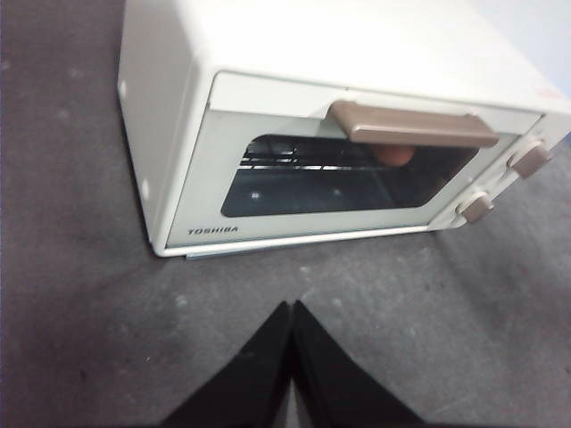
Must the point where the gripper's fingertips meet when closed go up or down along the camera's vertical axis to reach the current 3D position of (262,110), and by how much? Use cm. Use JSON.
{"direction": "up", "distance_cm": 8.8}

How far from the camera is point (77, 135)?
39.8cm

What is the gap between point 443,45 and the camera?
327 millimetres

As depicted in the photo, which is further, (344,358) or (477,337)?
(477,337)

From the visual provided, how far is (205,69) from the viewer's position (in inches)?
7.85

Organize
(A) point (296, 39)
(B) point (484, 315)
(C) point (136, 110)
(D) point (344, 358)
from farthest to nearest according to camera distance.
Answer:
(B) point (484, 315) → (C) point (136, 110) → (A) point (296, 39) → (D) point (344, 358)

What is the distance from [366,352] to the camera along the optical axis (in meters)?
0.368

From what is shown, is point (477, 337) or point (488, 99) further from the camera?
point (477, 337)

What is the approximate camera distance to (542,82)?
0.366 meters

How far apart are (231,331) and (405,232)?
0.229 metres

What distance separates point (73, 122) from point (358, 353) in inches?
13.93

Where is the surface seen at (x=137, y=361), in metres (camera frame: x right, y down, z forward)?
(-0.110, 0.105, 0.290)

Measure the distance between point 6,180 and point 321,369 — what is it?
36.0 centimetres

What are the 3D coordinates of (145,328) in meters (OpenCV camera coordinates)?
(-0.110, 0.086, 0.307)

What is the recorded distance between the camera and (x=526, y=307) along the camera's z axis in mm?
496

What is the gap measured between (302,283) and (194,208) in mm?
148

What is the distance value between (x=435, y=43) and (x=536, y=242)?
1.331 ft

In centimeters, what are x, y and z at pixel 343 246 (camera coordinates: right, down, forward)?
(5.6, 3.5, 44.1)

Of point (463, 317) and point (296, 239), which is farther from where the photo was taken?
point (463, 317)

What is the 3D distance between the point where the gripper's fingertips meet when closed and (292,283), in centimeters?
26.3

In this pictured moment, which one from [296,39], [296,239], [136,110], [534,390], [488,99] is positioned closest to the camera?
[296,39]

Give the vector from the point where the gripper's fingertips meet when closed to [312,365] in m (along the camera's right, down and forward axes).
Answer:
(0.003, 0.001, -0.041)

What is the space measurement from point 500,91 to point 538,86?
7.1 cm

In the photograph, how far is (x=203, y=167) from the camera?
9.94 inches

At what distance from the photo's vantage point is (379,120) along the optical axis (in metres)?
0.240

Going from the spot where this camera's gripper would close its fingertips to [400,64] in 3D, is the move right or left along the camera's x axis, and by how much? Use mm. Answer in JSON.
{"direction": "right", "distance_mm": 71}

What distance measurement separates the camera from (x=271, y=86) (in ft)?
0.707
